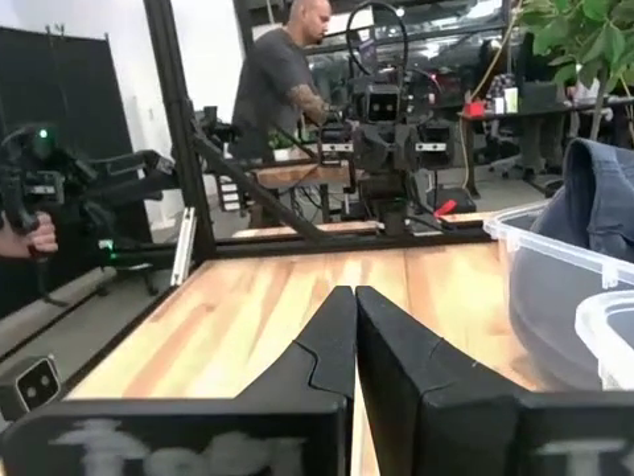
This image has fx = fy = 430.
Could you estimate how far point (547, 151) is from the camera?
About 163.3 in.
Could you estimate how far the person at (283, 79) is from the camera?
About 73.9 in.
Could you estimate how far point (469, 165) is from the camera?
About 176.4 in.
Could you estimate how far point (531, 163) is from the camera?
About 167.1 in.
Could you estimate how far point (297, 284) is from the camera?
About 26.4 in.
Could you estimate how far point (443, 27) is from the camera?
About 168.9 in.
